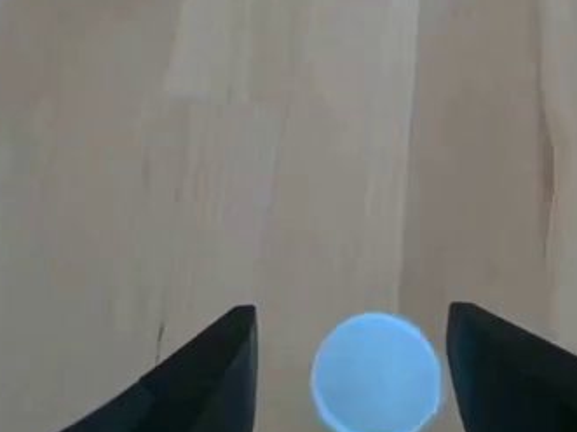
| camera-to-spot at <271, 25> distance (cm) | 22.7 |
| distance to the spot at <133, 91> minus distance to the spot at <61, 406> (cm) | 4.4 |
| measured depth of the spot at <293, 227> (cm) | 19.4 |
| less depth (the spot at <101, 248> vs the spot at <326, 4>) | spot at <101, 248> |
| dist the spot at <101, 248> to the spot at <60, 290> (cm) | 1.9 |
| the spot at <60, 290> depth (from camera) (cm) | 18.8 |
